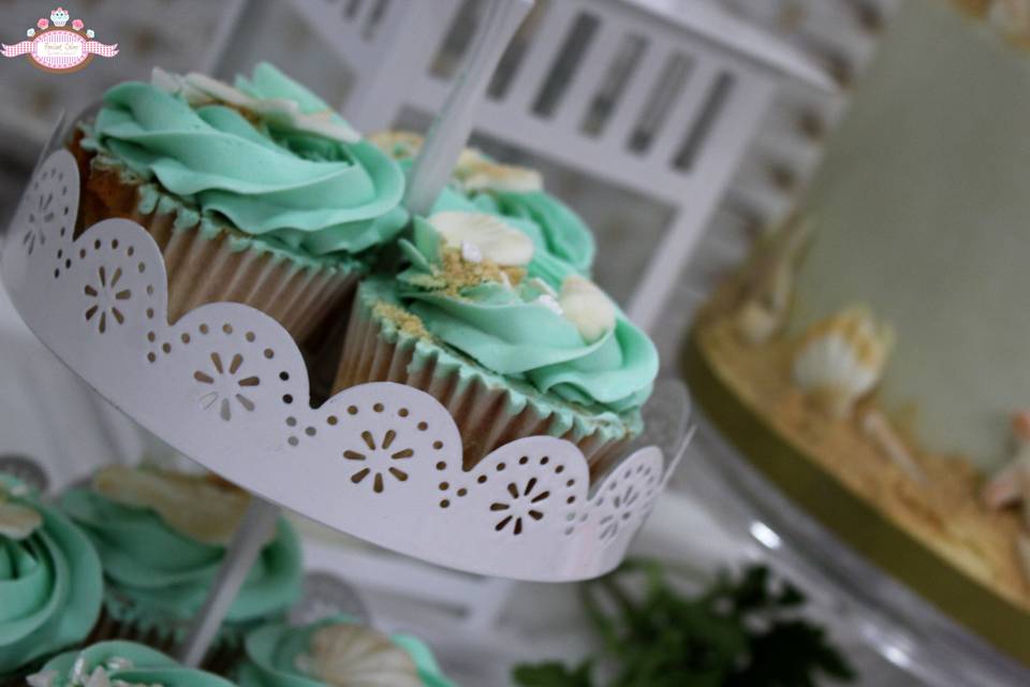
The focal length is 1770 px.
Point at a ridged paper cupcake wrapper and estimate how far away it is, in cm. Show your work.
Position in the image: (464, 391)
Opposite edges: (346, 337), (616, 459)
Span in the image = √((616 − 346)² + (459 − 337)²) = 296 px
Real span ≈ 6.4 cm
Depth = focal length × real span / span in the image = 1770 × 6.4 / 296 = 38.3 cm
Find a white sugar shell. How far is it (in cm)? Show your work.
Position in the image: (255, 105)
Opposite edges: (152, 75), (361, 135)
Span in the image = √((361 − 152)² + (135 − 75)²) = 217 px
Real span ≈ 4.8 cm
Depth = focal length × real span / span in the image = 1770 × 4.8 / 217 = 39.2 cm
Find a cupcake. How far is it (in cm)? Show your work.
Position in the image: (240, 189)
Opposite edges: (79, 125), (382, 244)
Span in the image = √((382 − 79)² + (244 − 125)²) = 326 px
Real span ≈ 7.1 cm
Depth = focal length × real span / span in the image = 1770 × 7.1 / 326 = 38.5 cm
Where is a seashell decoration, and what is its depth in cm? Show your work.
Position in the image: (178, 500)
Opposite edges: (94, 477), (270, 532)
Span in the image = √((270 − 94)² + (532 − 477)²) = 184 px
Real span ≈ 5.0 cm
Depth = focal length × real span / span in the image = 1770 × 5.0 / 184 = 48.1 cm
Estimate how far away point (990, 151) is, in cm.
58.2
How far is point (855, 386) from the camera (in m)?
0.601
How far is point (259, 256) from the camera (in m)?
0.382
